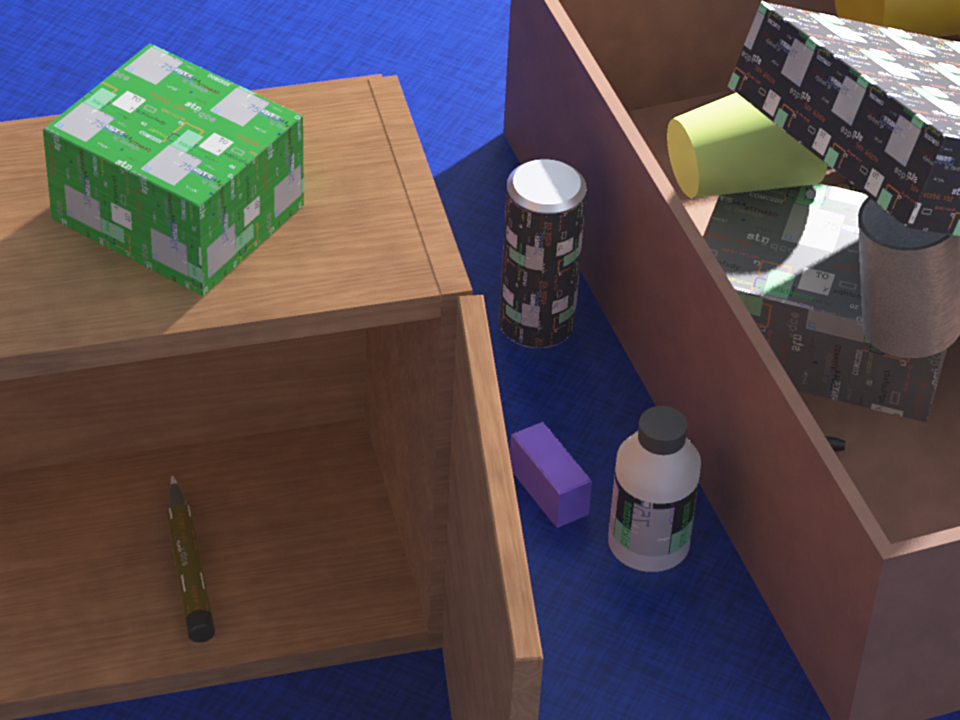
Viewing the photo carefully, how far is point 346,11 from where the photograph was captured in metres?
2.16

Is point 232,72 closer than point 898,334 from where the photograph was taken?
No

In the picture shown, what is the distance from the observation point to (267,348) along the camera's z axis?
1754mm

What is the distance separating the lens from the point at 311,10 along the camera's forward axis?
215.7 cm

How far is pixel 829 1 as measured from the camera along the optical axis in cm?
207.3

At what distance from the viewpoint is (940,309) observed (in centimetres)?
175.7

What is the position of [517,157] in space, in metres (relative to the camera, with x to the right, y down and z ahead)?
(0.028, -0.151, 2.040)

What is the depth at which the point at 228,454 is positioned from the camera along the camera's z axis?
179.4 centimetres

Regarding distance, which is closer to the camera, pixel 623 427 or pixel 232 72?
pixel 623 427

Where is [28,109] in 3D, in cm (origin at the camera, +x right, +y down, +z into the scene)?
(-34.0, -18.8, 205.9)

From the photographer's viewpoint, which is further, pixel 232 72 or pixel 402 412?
pixel 232 72

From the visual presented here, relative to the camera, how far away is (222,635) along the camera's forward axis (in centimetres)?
168.6

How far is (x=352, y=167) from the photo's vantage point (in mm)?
1562

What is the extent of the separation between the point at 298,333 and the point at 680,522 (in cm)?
35.5

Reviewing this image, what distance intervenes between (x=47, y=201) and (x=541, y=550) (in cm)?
42.4

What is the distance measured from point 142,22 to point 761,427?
0.70 metres

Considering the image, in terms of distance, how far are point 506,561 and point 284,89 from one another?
1.258ft
